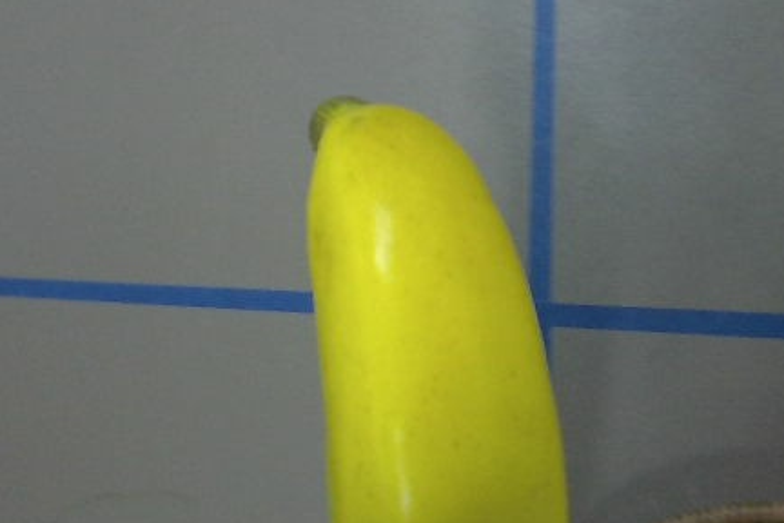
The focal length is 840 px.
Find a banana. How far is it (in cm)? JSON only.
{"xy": [445, 458], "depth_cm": 12.7}
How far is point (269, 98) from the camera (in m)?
0.439
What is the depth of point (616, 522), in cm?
33.1
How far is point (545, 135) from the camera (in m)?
0.391
